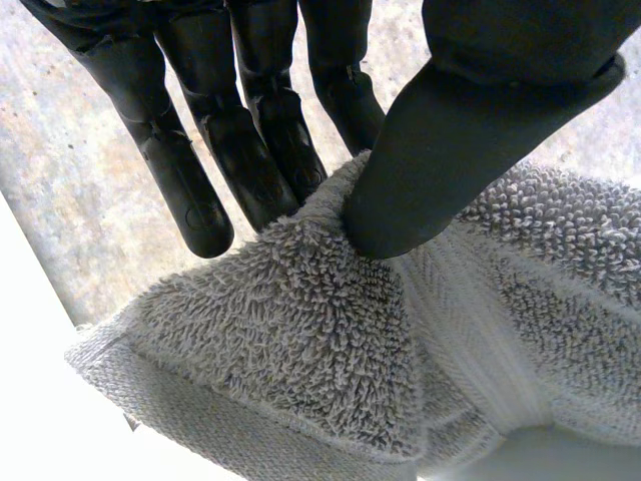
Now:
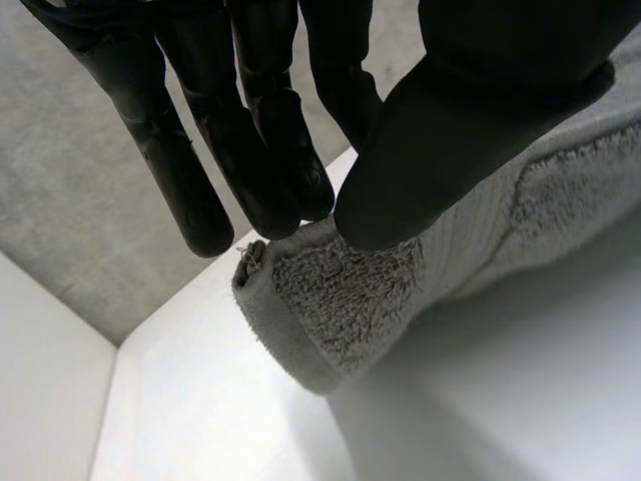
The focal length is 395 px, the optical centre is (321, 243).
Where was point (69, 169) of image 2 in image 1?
[150, 237]
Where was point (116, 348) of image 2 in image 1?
[131, 430]
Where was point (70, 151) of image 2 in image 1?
[157, 221]
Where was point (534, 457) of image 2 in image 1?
out of view
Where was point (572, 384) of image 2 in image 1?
out of view
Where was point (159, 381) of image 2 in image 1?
out of view
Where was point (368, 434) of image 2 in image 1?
out of view
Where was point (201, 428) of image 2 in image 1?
out of view
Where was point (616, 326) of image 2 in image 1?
out of view
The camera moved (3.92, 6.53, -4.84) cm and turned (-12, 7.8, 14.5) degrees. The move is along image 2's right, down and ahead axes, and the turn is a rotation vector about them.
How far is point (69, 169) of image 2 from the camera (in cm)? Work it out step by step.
Match in image 1: (150, 237)
Lens distortion: small
With the camera's turn undone = (150, 237) rotated by (12, -7.8, -14.5) degrees = (73, 205)
Parallax in y = 205 - 169 = 36 px
Pixels from centre = 205 - 243 = -38 px
Depth = (focal length * move down - pixels from centre * move ahead) / parallax = (395 * 6.53 - (-38) * (-4.84)) / 36 = (2579.35 - 183.92) / 36 = 2395.43 / 36 = 66.5 cm
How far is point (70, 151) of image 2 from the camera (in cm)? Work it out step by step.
Match in image 1: (157, 221)
Lens distortion: small
With the camera's turn undone = (157, 221) rotated by (12, -7.8, -14.5) degrees = (74, 186)
Parallax in y = 186 - 151 = 35 px
Pixels from centre = 186 - 243 = -57 px
Depth = (focal length * move down - pixels from centre * move ahead) / parallax = (395 * 6.53 - (-57) * (-4.84)) / 35 = (2579.35 - 275.88) / 35 = 2303.47 / 35 = 65.8 cm
